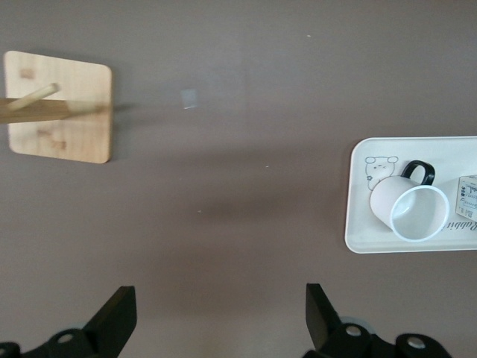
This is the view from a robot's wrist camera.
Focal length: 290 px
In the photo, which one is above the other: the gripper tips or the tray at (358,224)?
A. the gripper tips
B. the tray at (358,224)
B. the tray at (358,224)
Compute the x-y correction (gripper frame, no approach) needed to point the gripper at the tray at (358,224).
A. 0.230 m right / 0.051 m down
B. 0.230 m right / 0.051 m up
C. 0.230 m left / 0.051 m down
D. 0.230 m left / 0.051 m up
A. 0.230 m right / 0.051 m down
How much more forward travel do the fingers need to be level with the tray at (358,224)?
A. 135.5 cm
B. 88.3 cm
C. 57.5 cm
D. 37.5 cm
D. 37.5 cm
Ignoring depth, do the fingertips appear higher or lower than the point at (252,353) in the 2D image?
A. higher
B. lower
A. higher
